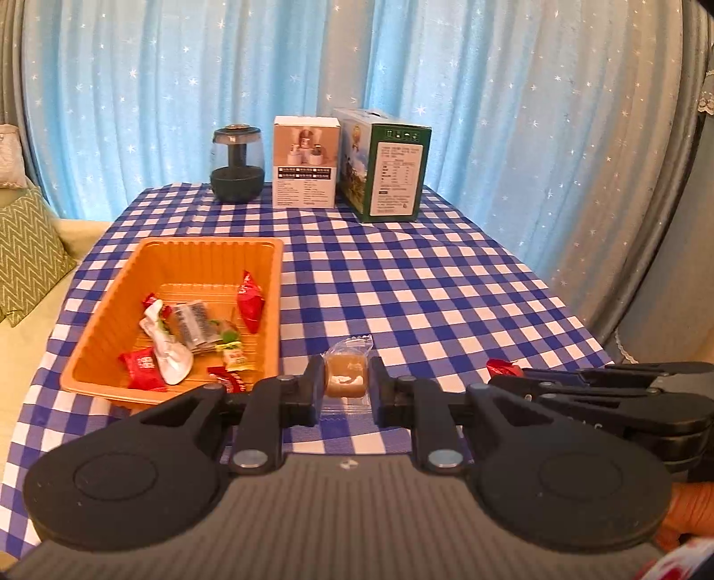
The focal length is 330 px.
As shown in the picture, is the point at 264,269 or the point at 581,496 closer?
the point at 581,496

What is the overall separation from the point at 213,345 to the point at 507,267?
51.9 cm

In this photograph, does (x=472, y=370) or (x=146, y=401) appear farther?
(x=472, y=370)

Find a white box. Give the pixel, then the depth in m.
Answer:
(306, 163), 0.644 m

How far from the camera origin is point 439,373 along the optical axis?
0.365 meters

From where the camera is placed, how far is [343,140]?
70.6 centimetres

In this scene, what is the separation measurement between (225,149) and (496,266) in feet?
1.956

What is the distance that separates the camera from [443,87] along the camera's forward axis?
2.484 feet

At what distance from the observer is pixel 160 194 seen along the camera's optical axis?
716 millimetres

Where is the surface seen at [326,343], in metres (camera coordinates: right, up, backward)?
(-0.025, -0.073, -0.389)

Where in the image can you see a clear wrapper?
[345, 376]

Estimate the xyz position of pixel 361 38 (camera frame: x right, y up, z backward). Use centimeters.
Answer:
(3.3, 60.1, -66.2)

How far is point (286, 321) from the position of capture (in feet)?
1.356

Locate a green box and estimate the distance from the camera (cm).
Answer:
(385, 167), 59.9 cm

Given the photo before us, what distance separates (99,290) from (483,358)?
55.5 centimetres

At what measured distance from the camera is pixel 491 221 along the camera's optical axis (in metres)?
1.013

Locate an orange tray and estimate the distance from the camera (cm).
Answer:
(178, 254), 42.7 cm

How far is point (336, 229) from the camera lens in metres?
0.617

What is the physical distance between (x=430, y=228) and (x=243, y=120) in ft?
2.023

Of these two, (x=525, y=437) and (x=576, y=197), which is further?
(x=576, y=197)

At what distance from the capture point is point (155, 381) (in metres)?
0.294

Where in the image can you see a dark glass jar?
(236, 164)
